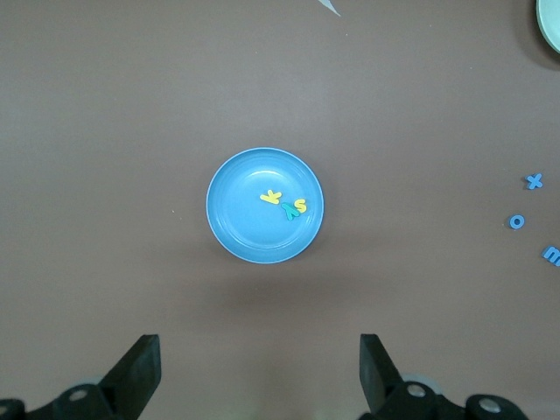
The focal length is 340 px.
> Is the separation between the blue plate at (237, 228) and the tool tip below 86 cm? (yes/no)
Yes.
